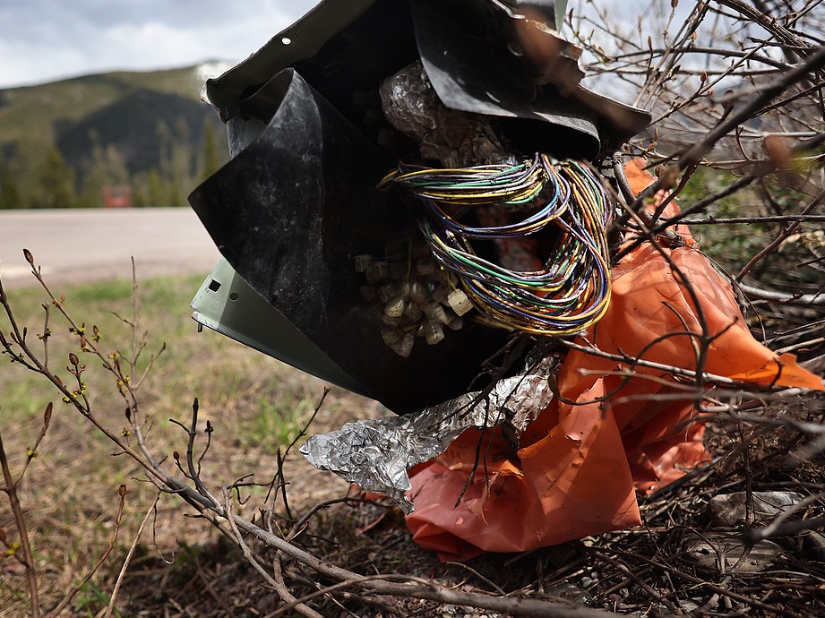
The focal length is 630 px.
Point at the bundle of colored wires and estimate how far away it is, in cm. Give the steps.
Position in the image: (543, 210)
Endpoints: (400, 166), (607, 296)
Size in pixels = sqrt((607 - 400)^2 + (296 - 166)^2) = 244 px
Actual size ≈ 16.9 cm
Depth = focal length * actual size / size in pixels = 630 * 16.9 / 244 = 43.6 cm
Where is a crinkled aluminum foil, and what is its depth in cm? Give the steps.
Position in the image: (425, 432)
Endpoints: (321, 469), (554, 379)
Size in pixels = sqrt((554 - 321)^2 + (469 - 379)^2) = 250 px
Actual size ≈ 18.4 cm
Depth = focal length * actual size / size in pixels = 630 * 18.4 / 250 = 46.4 cm
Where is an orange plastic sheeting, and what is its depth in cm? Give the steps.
Position in the image: (605, 417)
Endpoints: (444, 558), (734, 301)
Size in pixels = sqrt((734 - 444)^2 + (558 - 301)^2) = 387 px
Actual size ≈ 28.3 cm
Depth = focal length * actual size / size in pixels = 630 * 28.3 / 387 = 46.1 cm
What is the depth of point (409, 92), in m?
0.442
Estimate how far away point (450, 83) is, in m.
0.400
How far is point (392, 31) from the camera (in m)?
0.450
